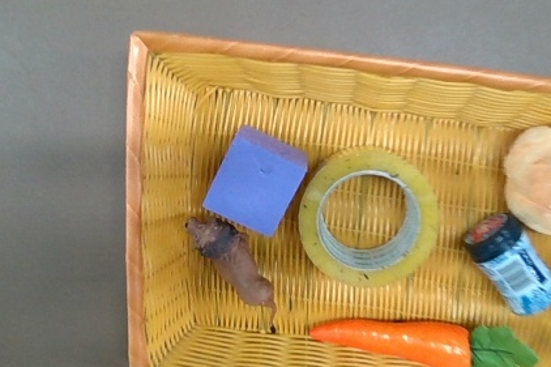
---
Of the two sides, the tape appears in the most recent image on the right.
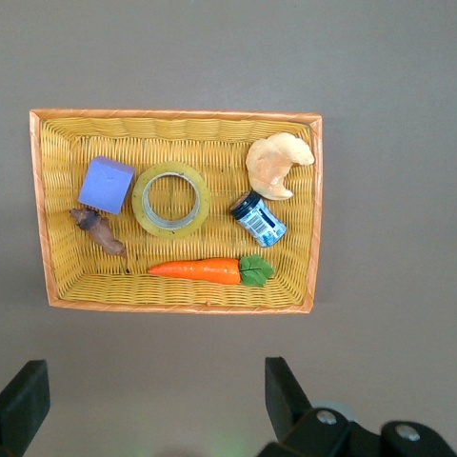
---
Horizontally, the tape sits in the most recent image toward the left.
